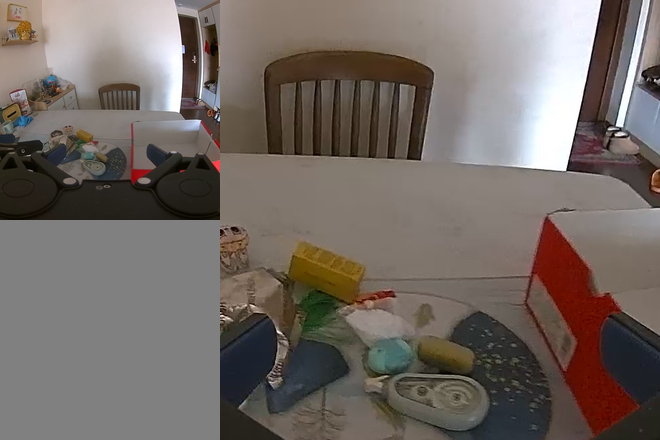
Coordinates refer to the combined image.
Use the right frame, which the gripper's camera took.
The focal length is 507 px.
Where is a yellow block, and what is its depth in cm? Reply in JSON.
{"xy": [326, 269], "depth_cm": 47.7}
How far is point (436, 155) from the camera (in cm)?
155.2
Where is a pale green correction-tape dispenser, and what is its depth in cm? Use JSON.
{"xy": [440, 400], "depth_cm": 37.9}
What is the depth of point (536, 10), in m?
1.392
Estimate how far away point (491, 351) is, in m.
0.456
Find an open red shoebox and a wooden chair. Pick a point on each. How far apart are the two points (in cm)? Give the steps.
Open red shoebox: pixel (570, 321), depth ≈ 42.6 cm
Wooden chair: pixel (348, 104), depth ≈ 136.0 cm
Gap across the image ≈ 51.9 cm
Depth gap = 136.0 − 42.6 = 93.4 cm
Total distance = √(gap across the image² + depth gap²) = √(51.9² + 93.4²) = 106.9 cm
